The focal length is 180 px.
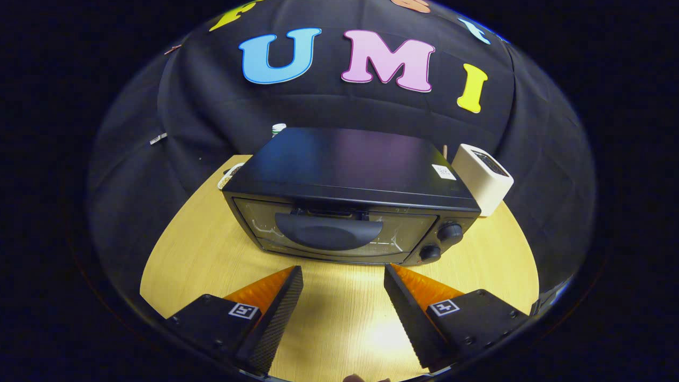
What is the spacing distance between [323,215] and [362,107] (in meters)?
0.641

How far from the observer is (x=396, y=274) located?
121mm

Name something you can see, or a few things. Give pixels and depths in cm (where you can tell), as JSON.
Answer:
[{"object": "dark curved handle", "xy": [329, 232], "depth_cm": 17.1}, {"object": "cream box", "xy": [481, 179]}, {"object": "small white sticker", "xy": [443, 172], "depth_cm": 21.6}, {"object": "oven", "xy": [353, 196], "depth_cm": 17.1}, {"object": "white dish", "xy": [228, 177]}]

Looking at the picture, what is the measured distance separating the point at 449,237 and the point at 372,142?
0.658ft

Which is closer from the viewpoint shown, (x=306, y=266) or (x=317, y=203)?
(x=317, y=203)

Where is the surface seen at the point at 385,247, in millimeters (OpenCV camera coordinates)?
(63, 88, 223)

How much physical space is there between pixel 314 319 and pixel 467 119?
1.009 metres

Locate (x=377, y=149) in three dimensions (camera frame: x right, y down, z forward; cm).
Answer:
(5.7, -7.4, 25.7)

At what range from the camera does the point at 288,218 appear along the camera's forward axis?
18.0 centimetres

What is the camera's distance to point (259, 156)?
9.15 inches

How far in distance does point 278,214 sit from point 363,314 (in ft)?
0.720

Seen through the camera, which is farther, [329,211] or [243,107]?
[243,107]

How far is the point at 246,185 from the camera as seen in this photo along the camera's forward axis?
0.591 ft

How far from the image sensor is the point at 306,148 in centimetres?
25.3

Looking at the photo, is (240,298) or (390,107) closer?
(240,298)

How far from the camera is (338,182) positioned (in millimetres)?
187

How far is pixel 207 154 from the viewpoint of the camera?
28.66 inches

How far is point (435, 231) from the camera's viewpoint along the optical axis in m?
0.188
